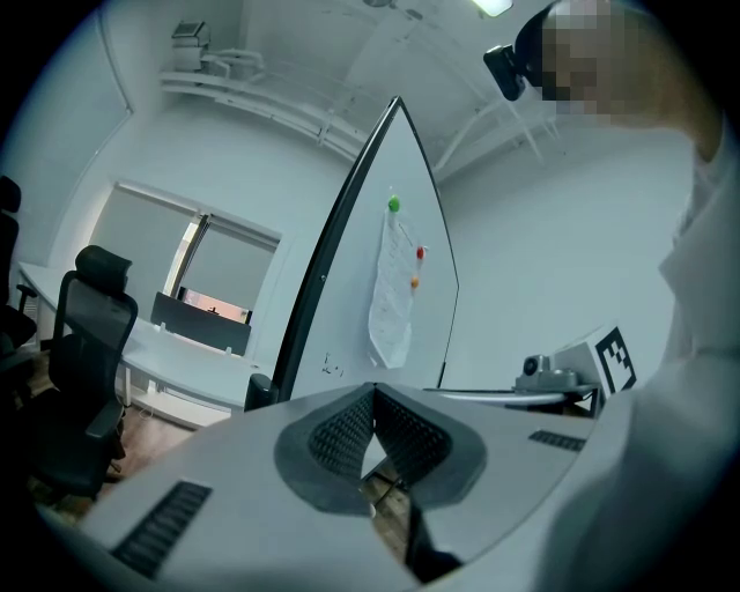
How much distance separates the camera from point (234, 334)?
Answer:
41.3 inches or so.
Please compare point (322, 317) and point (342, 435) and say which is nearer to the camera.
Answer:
Point (342, 435) is nearer the lens.
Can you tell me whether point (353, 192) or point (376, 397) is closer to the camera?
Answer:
Point (376, 397) is in front.
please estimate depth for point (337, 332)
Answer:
Its depth is about 7.7 inches.
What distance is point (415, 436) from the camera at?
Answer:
Point (415, 436) sits about 2.7 inches away.
